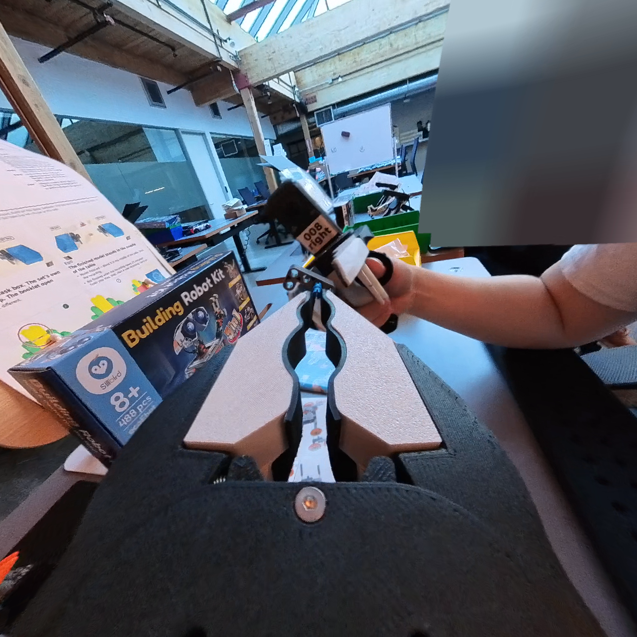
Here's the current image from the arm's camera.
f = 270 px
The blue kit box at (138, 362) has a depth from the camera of 301 millimeters.
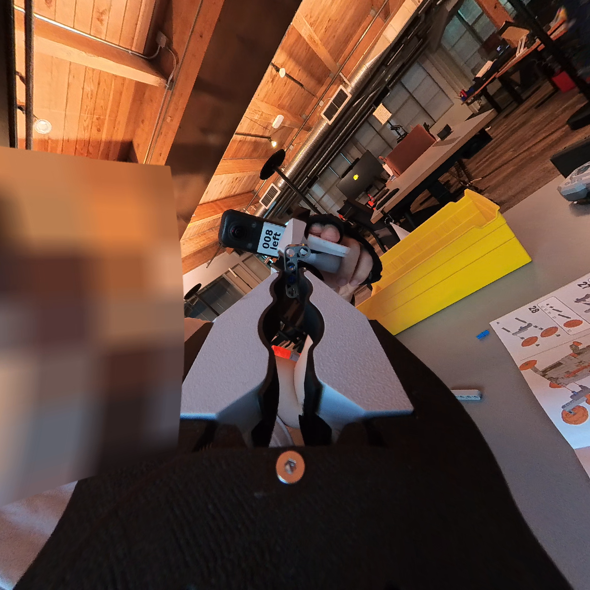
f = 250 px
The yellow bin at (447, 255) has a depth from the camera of 396 millimeters.
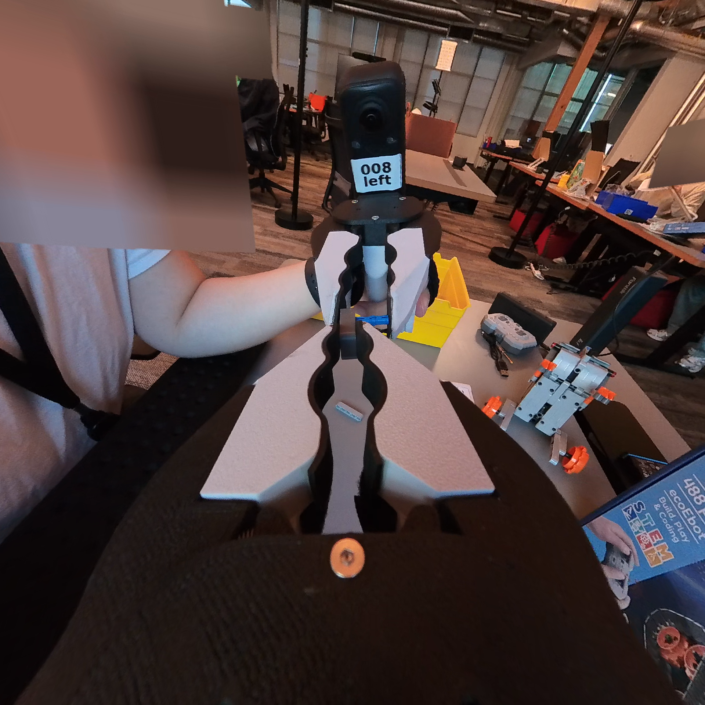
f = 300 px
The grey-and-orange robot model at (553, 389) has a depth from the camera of 397 millimeters.
